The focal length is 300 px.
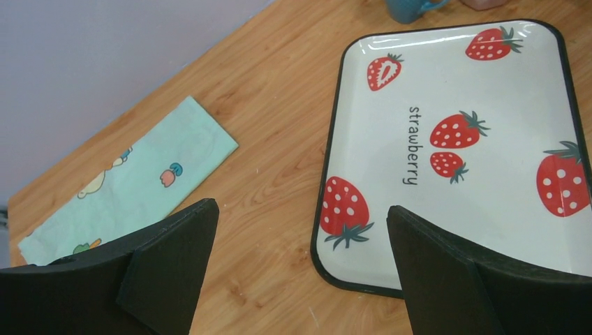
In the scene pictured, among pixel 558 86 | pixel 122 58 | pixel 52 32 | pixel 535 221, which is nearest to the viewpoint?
pixel 535 221

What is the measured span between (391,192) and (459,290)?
27.8 centimetres

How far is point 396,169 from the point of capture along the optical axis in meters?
0.360

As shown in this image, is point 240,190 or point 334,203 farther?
point 240,190

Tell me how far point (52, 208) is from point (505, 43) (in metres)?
0.744

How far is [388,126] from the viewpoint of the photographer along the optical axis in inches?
15.22

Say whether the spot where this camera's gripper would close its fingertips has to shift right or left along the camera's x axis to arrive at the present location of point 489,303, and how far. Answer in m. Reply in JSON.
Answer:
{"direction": "right", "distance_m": 0.043}

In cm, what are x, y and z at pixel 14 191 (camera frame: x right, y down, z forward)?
(-54.2, 4.0, 56.3)

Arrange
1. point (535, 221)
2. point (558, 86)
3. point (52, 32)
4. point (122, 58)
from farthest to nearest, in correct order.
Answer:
point (122, 58) → point (52, 32) → point (558, 86) → point (535, 221)

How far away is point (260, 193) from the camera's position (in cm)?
40.5

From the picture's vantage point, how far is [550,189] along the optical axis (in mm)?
302

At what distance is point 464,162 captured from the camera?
339 mm

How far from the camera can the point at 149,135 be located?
1.645 feet

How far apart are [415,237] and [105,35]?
558 millimetres

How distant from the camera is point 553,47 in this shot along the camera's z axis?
1.159 ft

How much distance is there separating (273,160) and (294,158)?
0.104ft

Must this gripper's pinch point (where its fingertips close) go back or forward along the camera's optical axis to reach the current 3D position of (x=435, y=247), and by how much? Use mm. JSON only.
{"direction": "back", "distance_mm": 56}

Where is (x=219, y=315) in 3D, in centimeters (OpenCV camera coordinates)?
(-9.6, 17.1, 35.2)

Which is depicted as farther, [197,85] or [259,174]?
[197,85]

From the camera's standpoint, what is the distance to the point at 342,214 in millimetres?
356

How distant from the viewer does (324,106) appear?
0.434 meters

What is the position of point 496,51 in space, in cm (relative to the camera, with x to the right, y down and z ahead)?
(25.1, -15.4, 38.5)

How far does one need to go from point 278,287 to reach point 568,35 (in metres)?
0.467

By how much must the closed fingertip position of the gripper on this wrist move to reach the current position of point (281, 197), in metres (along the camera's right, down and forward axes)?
(-0.025, 0.016, 0.244)

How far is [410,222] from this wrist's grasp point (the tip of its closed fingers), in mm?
54

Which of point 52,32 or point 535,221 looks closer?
point 535,221
